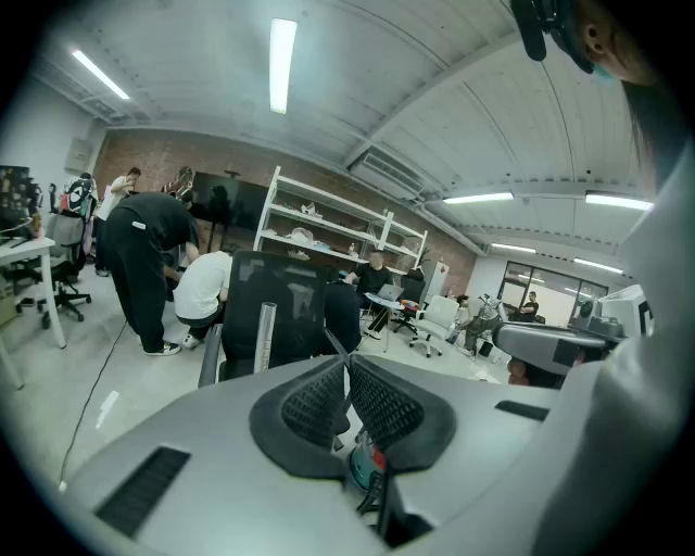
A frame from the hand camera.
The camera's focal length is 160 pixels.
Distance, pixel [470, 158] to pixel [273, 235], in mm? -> 3220 millimetres
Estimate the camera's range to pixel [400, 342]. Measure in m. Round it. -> 2.52 metres
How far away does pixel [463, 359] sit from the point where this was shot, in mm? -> 2407 millimetres
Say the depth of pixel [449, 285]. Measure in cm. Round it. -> 503 centimetres
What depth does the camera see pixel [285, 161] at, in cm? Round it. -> 259 centimetres
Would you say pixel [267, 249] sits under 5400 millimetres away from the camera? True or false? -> true
